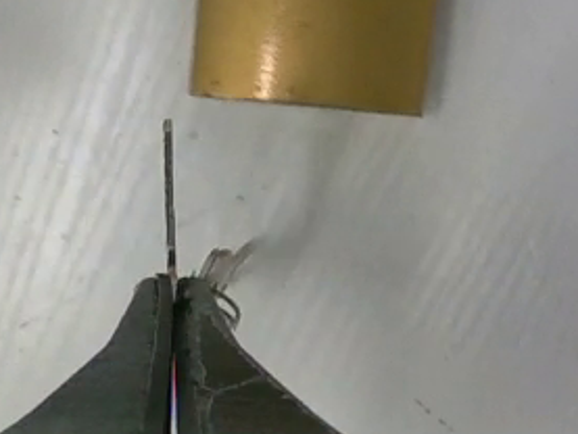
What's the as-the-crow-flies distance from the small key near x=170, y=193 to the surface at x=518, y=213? 8.8 cm
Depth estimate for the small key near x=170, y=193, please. 21.6 cm
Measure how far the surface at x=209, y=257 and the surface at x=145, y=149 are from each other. 3.4 cm
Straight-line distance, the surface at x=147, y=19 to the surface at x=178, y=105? 2.4 cm
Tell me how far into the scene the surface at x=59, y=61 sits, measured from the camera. 21.5 cm
